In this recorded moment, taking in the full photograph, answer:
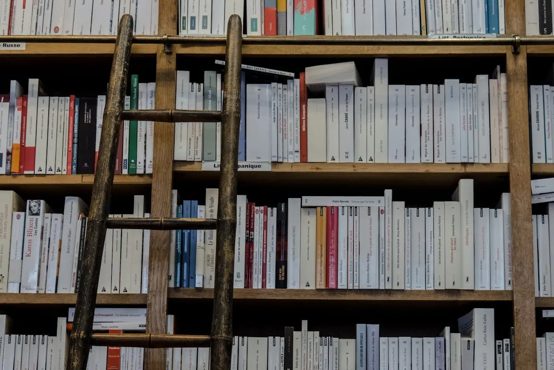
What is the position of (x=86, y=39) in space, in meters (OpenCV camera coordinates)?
(-0.54, -0.41, 2.25)

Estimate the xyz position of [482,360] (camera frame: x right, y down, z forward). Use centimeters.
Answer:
(55, 46, 212)

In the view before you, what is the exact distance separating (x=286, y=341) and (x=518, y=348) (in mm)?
615

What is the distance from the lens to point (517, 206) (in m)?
2.19

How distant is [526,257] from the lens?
215 cm

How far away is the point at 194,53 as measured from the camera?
231 cm

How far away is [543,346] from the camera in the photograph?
2.13 metres

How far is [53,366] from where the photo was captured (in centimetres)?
216

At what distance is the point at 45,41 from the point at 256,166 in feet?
2.35

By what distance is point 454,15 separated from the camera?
2330 mm

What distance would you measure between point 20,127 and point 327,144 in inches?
34.9

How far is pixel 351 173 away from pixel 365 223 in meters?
0.15

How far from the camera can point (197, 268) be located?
2.18 meters

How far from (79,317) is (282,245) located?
25.5 inches

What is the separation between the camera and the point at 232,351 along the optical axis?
2.13 m

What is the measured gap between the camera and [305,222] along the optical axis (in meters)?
2.24

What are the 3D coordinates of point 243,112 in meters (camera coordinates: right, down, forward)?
(-0.10, -0.21, 2.30)
